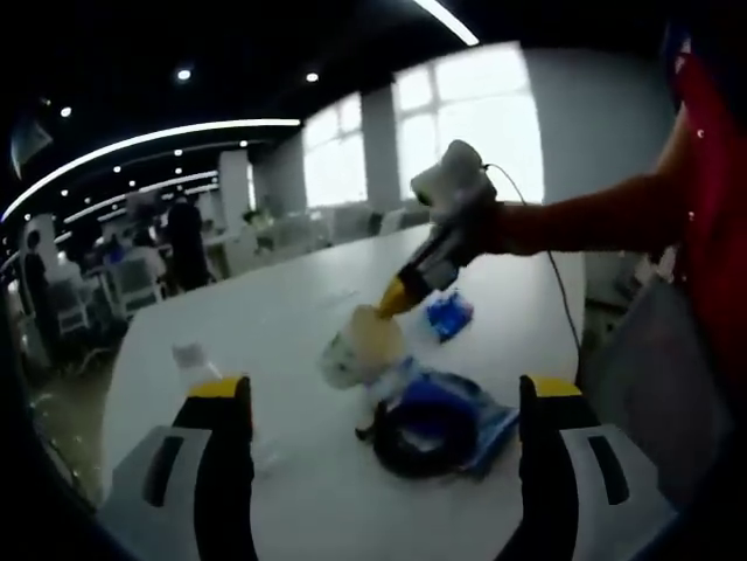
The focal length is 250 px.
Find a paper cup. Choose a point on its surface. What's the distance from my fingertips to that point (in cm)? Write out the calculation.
Where the fingertips would meet: at (378, 369), depth ≈ 12.4 cm
Paper cup: at (367, 347), depth ≈ 22.9 cm
Forward = object depth - fingertip depth = 22.9 - 12.4 = 10.5 cm
Right of the fingertips ≈ -1.3 cm
Down from the fingertips ≈ 2.0 cm
Straight-line distance = √(forward² + right² + down²) = √(10.5² + (-1.3)² + 2.0²) = 10.8 cm
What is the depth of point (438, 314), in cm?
48.9
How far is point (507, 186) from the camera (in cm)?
215.7
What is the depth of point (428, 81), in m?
2.267
